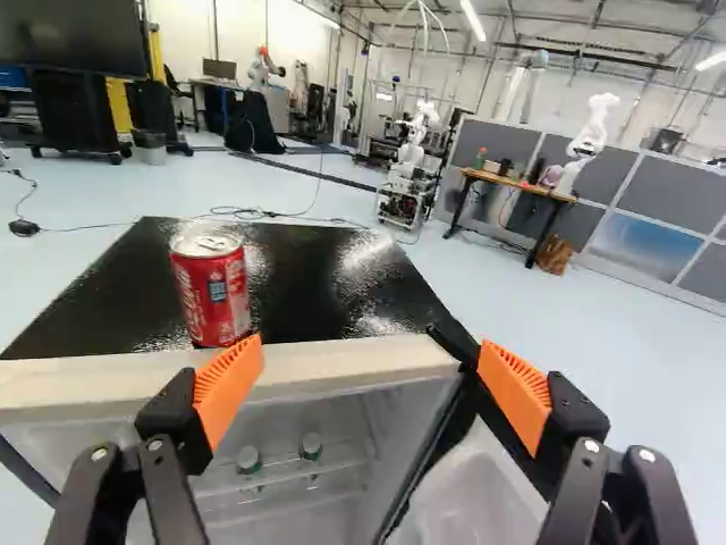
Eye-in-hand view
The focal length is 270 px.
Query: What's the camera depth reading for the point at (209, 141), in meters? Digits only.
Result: 5.08
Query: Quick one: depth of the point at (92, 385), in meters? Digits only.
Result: 0.22
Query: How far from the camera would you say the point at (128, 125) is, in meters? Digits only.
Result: 3.63
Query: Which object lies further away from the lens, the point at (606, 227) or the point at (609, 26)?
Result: point at (609, 26)
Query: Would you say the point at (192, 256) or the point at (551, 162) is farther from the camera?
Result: point at (551, 162)
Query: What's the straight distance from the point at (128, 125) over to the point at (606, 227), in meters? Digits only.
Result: 6.03
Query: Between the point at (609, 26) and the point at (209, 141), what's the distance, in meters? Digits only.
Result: 7.95
